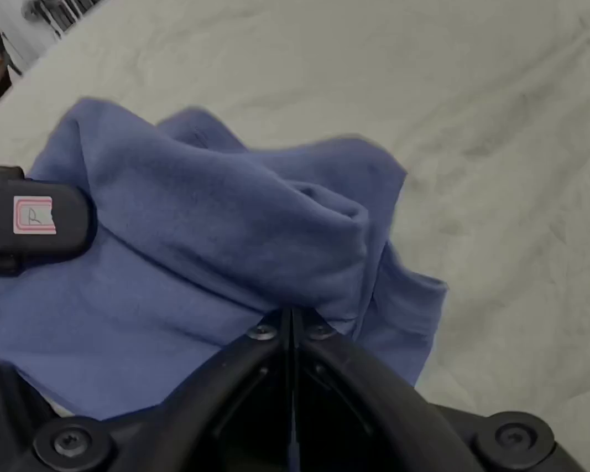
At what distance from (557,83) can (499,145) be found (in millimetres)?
66

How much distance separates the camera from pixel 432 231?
0.400 ft

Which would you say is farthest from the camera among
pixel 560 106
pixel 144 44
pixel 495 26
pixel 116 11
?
pixel 116 11

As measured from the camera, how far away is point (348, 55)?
184 mm

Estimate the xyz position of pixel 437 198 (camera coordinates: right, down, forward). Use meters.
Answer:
(0.061, -0.014, 0.125)

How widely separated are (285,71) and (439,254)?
0.523ft

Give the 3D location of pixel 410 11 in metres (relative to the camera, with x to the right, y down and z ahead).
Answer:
(0.090, -0.167, 0.186)

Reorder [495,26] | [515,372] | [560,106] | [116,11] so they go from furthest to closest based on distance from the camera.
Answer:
[116,11], [495,26], [560,106], [515,372]

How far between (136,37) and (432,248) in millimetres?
477

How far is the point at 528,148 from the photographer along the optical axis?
0.116 meters

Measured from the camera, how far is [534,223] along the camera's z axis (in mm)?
104

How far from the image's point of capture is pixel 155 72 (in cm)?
27.1

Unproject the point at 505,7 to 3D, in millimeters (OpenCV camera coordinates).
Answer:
(163, -163, 157)

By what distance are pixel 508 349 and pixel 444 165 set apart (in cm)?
8.3

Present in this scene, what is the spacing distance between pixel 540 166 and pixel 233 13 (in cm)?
32.5

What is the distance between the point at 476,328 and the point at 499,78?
135mm

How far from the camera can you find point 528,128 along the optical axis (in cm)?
11.9

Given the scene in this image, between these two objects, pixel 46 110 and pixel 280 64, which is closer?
pixel 280 64

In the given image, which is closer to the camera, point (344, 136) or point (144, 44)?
point (344, 136)

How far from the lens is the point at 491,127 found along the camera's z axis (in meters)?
0.127

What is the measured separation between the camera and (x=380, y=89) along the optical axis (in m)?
0.162

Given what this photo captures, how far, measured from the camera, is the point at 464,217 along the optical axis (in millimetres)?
117
